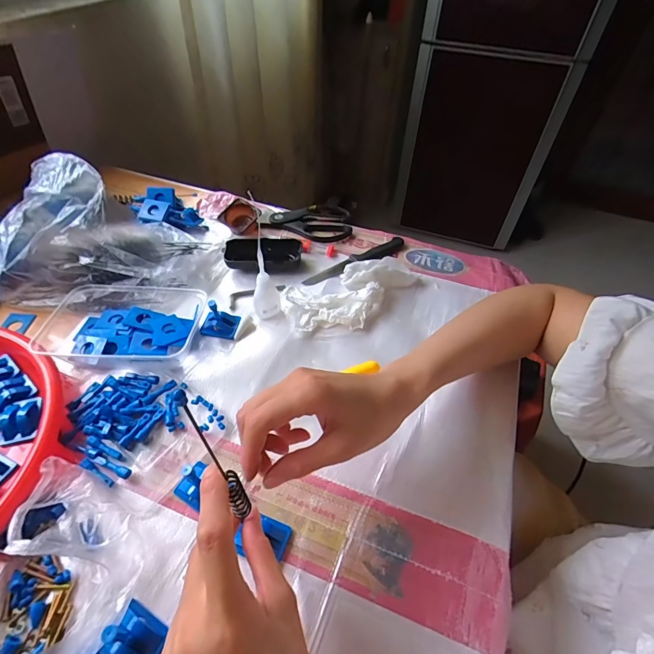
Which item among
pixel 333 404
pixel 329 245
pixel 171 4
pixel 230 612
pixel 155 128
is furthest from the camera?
pixel 155 128

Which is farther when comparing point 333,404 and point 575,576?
point 575,576

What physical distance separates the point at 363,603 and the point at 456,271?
1.434ft

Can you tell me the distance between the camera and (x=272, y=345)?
1.494ft

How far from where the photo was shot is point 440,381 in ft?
1.07

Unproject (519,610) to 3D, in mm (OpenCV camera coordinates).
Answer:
(187, 274, 365)

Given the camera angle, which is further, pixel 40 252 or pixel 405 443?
pixel 40 252

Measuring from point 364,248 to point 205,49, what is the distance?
29.29 inches

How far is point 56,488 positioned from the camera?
0.31m

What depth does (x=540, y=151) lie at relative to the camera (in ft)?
6.66

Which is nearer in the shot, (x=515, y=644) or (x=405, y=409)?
(x=405, y=409)

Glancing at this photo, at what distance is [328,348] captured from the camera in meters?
0.46

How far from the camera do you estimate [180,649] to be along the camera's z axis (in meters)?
0.18

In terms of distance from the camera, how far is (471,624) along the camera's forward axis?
11.21 inches

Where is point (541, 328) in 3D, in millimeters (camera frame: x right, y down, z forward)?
(228, 1, 401)

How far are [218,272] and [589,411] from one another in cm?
46.1

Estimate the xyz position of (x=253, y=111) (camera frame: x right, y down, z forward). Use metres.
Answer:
(-0.224, -0.660, 1.154)

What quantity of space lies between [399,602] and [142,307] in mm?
431

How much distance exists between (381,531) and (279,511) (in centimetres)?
9.0

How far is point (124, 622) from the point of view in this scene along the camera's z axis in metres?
0.27

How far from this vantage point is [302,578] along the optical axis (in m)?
0.30

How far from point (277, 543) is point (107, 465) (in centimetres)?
17.6

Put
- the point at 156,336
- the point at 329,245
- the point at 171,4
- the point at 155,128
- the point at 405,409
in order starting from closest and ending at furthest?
the point at 405,409 → the point at 156,336 → the point at 329,245 → the point at 171,4 → the point at 155,128
